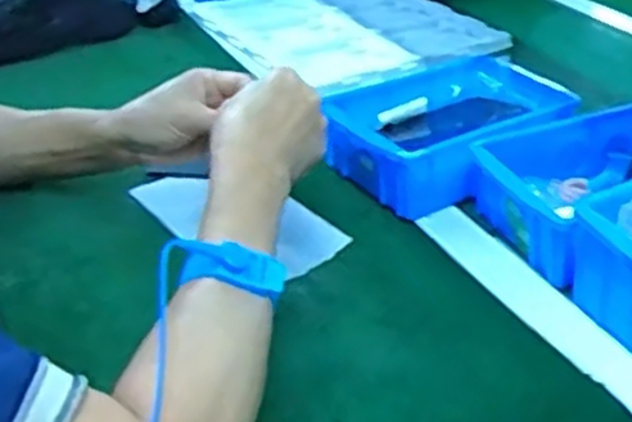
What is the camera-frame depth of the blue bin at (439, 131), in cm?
75.9
